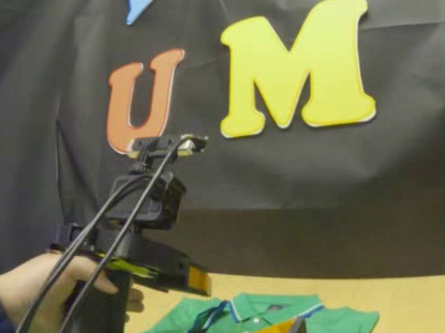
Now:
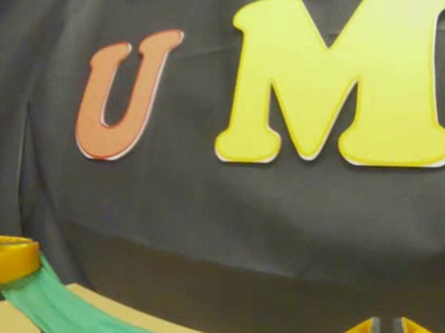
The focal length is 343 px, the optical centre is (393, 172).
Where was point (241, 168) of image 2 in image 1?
[241, 140]
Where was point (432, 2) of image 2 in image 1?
[354, 11]
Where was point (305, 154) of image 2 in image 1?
[281, 124]
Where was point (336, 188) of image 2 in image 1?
[304, 144]
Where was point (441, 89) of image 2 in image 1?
[365, 69]
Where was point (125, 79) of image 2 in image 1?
[144, 90]
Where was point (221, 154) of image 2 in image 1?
[225, 133]
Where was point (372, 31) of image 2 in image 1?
[315, 37]
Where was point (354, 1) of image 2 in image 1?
[302, 16]
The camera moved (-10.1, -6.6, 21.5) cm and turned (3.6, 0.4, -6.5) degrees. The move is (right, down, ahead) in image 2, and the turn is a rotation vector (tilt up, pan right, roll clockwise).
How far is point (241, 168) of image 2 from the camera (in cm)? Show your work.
Same point in image 1: (241, 140)
Lens distortion: too large to triangulate
Depth ~ 46.4 cm
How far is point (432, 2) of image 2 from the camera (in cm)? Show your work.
Same point in image 1: (354, 11)
Lens distortion: too large to triangulate
Depth ~ 45.3 cm
